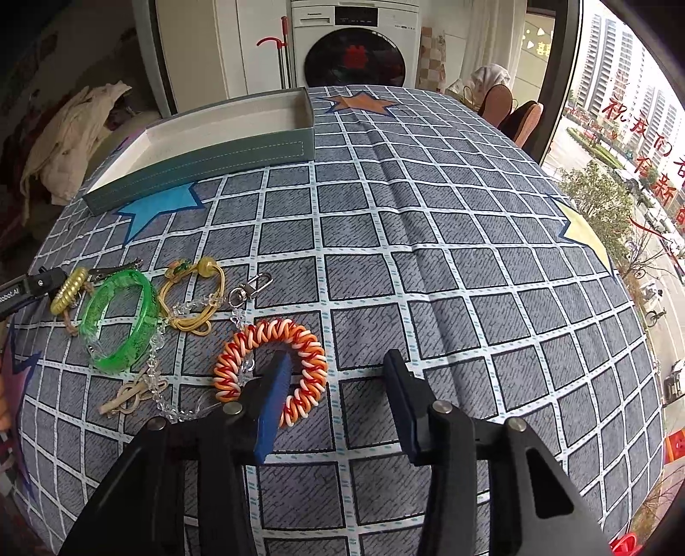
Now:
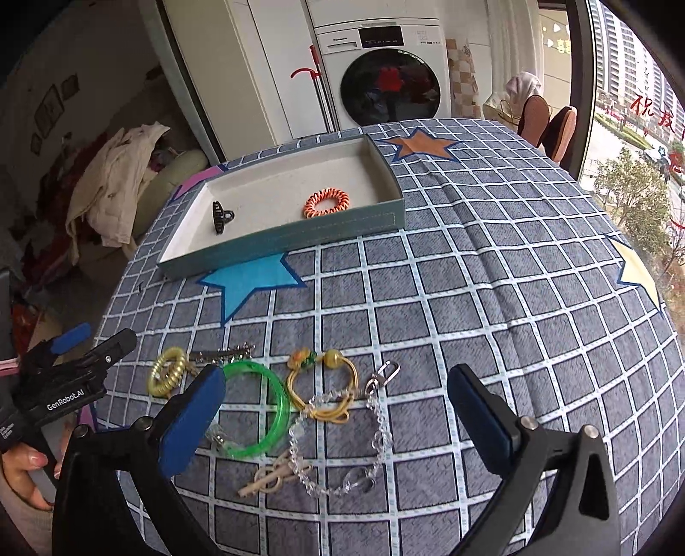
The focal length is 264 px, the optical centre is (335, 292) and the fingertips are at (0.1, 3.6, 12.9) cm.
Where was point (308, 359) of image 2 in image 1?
[181, 266]
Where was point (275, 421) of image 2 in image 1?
[134, 328]
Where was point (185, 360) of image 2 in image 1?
[84, 277]
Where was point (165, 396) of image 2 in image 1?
[63, 316]
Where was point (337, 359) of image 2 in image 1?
[209, 267]
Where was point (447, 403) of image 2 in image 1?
[325, 322]
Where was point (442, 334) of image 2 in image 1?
[328, 247]
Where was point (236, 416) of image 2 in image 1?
[113, 330]
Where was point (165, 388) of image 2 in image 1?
[62, 304]
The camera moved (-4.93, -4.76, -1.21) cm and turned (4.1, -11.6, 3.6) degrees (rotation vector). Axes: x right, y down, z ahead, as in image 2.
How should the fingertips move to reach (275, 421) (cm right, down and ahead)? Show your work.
Same point in image 1: (134, 328)
Lens distortion: too large to triangulate
Estimated depth ~ 15.2 cm
Right of the camera ~ -3.8 cm
Down from the camera ~ 8.4 cm
Offset = (right, down, depth) - fingertips = (-3.8, 8.4, 15.2) - (0.1, 3.6, 12.9) = (-3.9, 4.8, 2.3) cm
Would the fingertips close on that exact spot? no
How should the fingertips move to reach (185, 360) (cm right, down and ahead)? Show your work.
Same point in image 1: (84, 277)
Lens distortion: too large to triangulate
Estimated depth ~ 20.0 cm
Right of the camera ~ -13.2 cm
Down from the camera ~ 6.0 cm
Offset = (right, down, depth) - fingertips = (-13.2, 6.0, 20.0) - (0.1, 3.6, 12.9) = (-13.3, 2.4, 7.1) cm
Would the fingertips close on that exact spot? no
